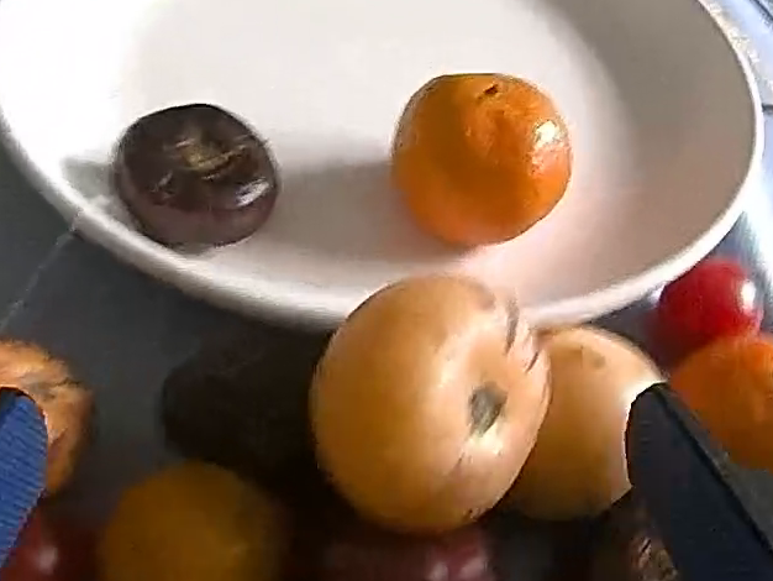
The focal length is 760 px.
If the robot finishes with the dark purple fruit at (196,173) and moves on to the orange at (480,173), is its sideways motion in the image to the left or right? right
If the true camera distance of the dark purple fruit at (196,173) were mistakenly recorded as the distance of the yellow-orange fruit at (429,402), would the recorded value for the yellow-orange fruit at (429,402) be too high or too low? too high
To approach the dark purple fruit at (196,173) from the side facing the yellow-orange fruit at (429,402), do I come in from the left or right, in the camera view? right
If the dark purple fruit at (196,173) were perfectly sharp in this shot, would any blur on the yellow-orange fruit at (429,402) come from it being behind the focus or in front of the focus? in front of the focus
